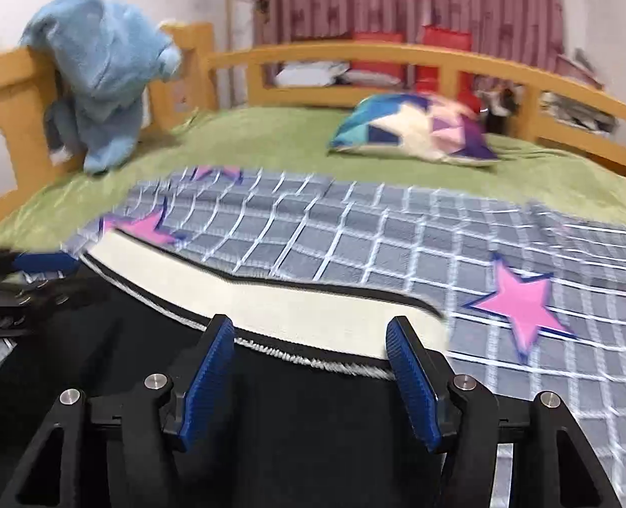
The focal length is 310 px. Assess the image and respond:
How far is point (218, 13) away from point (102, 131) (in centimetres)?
163.6

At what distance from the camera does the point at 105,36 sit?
442 mm

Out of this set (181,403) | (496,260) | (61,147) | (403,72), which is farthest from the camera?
(403,72)

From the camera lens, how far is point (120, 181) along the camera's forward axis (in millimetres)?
561

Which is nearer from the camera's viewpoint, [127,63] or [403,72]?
[127,63]

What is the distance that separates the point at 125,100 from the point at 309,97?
1.927ft

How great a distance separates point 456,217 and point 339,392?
1.098 ft

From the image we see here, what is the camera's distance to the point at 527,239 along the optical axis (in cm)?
33.9

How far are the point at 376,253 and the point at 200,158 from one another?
51.5cm

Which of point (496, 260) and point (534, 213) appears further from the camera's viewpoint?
point (534, 213)

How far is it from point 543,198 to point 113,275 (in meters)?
0.653

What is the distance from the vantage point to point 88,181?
578 millimetres

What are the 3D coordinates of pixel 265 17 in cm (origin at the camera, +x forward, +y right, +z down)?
(193.0, -37.9, -188.1)

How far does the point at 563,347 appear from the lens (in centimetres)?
20.4

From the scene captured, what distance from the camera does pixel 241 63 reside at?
0.927 m

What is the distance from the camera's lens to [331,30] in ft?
6.017

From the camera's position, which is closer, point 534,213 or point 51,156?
point 534,213

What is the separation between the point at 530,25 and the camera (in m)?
1.328

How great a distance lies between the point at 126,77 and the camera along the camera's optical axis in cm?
52.9

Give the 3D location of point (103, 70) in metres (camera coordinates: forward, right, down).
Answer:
(0.471, -0.459, -0.396)

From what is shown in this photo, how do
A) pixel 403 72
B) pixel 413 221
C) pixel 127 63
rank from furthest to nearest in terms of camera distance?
pixel 403 72, pixel 127 63, pixel 413 221

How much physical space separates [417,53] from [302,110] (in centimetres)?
41.5

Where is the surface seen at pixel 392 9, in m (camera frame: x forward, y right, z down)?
(1.611, 0.566, -1.697)
